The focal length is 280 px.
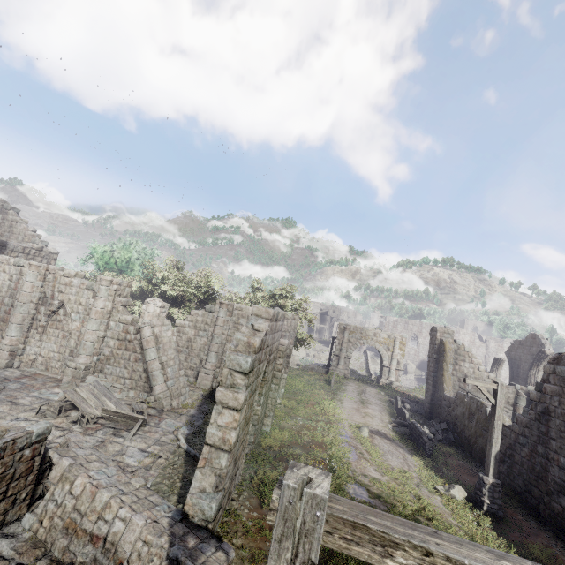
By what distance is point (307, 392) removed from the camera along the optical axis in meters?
22.6

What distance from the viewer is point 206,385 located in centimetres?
1911

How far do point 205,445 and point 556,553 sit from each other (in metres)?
11.8

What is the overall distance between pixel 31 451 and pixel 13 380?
10.9 meters

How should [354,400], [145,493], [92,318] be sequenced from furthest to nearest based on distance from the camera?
[354,400] → [92,318] → [145,493]

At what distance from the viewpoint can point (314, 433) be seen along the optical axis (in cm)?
1461

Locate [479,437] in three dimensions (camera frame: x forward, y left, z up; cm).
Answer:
(1540, -1075, -845)

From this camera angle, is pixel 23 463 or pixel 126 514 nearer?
pixel 126 514

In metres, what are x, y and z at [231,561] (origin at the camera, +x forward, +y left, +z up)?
(6.07, 1.09, -6.00)

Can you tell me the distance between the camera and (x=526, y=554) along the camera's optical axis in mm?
8570

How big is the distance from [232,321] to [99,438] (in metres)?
10.7

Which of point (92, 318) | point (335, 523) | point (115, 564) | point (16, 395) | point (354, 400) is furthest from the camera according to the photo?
point (354, 400)

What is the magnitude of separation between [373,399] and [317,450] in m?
13.0

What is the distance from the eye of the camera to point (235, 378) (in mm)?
7707

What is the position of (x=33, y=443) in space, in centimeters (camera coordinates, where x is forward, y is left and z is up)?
(655, 577, -374)

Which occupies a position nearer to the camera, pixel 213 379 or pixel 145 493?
pixel 145 493

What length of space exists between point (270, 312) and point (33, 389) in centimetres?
1283

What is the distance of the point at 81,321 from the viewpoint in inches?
634

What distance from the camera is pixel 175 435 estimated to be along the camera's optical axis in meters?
11.9

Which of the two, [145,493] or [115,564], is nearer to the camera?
[115,564]

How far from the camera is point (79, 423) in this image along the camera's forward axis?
11.2 meters

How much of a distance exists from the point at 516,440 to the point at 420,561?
15.9 m

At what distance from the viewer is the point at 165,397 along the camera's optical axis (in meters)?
14.4
